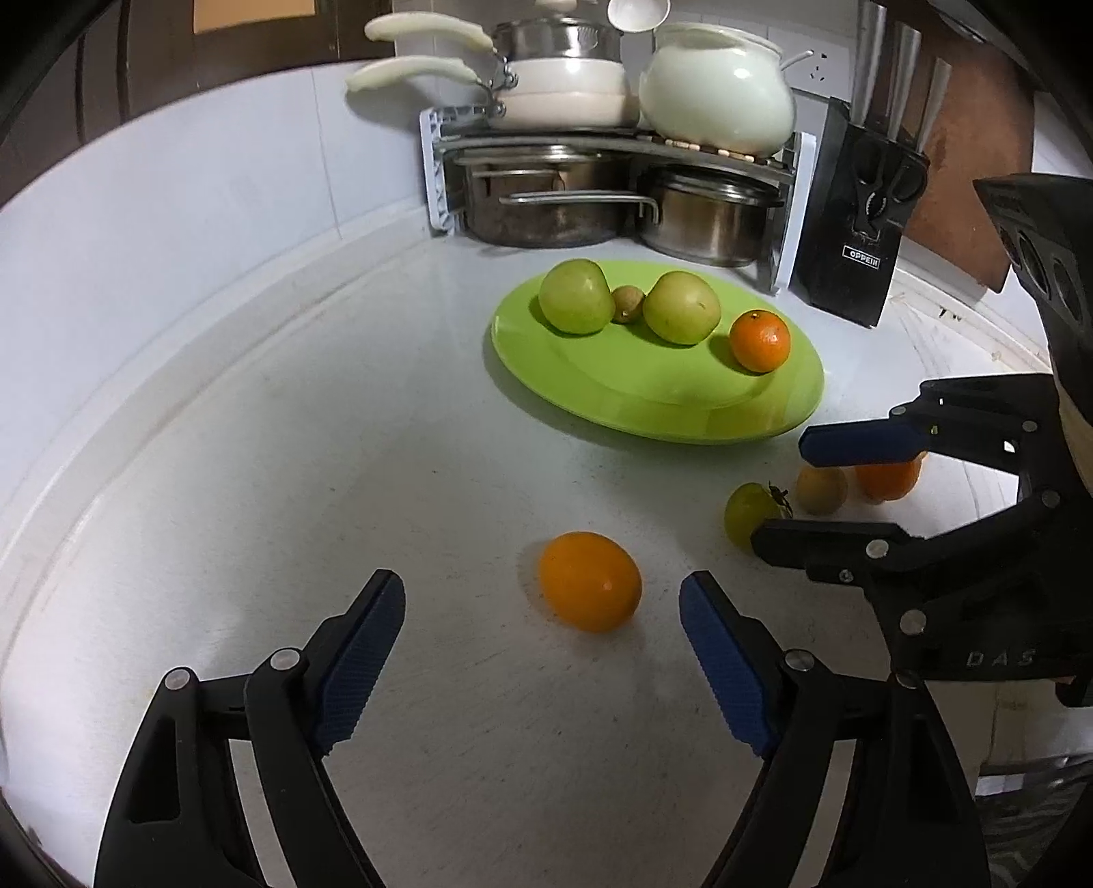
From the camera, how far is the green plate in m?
about 0.237 m

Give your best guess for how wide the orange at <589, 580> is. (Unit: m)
about 0.036 m

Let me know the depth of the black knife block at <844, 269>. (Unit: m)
about 0.293 m

